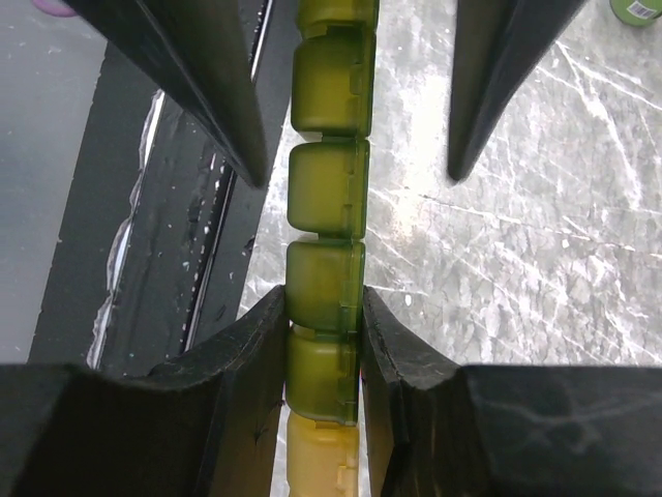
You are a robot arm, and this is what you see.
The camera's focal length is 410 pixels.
What's the distance to the spot at (344, 185) from the camera position?

approx. 116 millimeters

Say the depth of the spot at (456, 312).

approx. 335 millimeters

depth of the spot at (569, 35)

approx. 353 millimeters

Work out how far the spot at (178, 177) is from the camera's viewpoint.

approx. 332 millimeters

